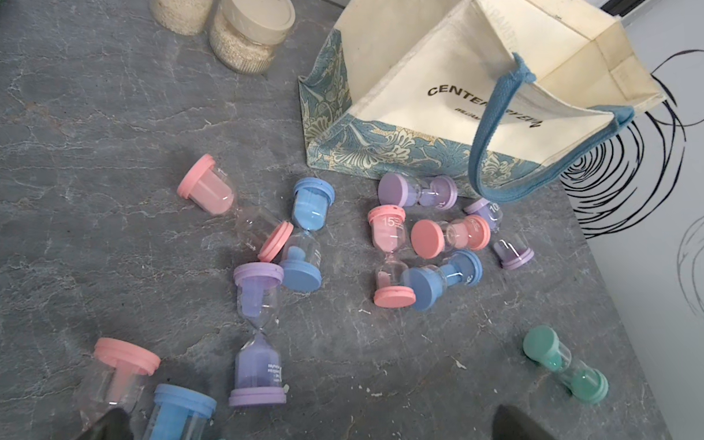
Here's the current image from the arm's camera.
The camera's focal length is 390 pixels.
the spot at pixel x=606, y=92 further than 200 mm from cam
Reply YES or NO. YES
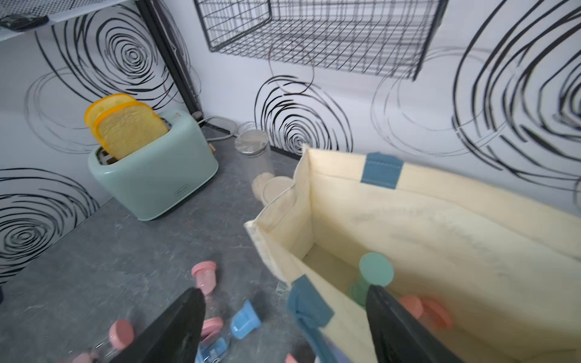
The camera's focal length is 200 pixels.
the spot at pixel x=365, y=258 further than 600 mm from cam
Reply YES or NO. NO
